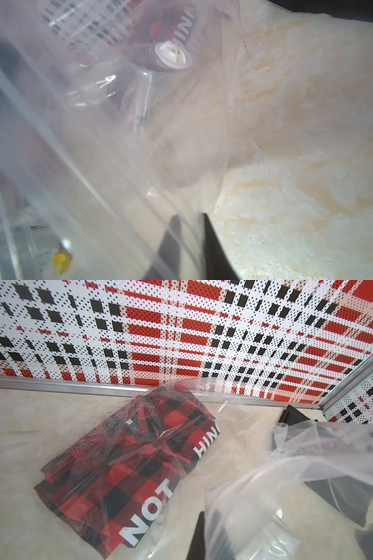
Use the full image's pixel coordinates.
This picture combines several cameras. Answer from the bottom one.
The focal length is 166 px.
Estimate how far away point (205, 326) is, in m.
0.389
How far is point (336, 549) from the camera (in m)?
0.360
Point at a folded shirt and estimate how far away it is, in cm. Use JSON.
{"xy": [128, 468], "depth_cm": 31.7}
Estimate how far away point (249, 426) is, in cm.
48.6
